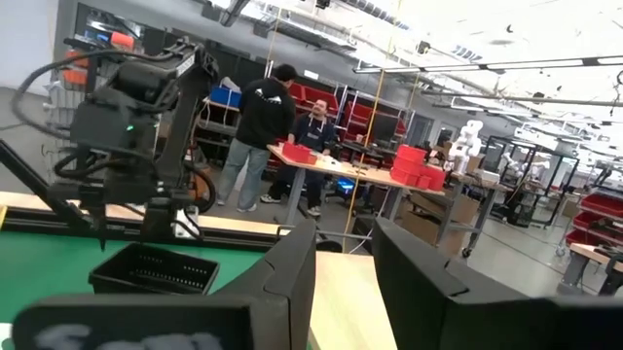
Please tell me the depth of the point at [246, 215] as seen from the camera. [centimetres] 306.2 centimetres from the camera.
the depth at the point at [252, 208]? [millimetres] Maybe 3194 millimetres.
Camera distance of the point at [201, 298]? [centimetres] I'd say 3.5 centimetres.
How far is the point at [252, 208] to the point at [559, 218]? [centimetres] 462.0 centimetres or so.
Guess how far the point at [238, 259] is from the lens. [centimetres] 67.6 centimetres, roughly.
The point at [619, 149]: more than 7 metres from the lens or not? No
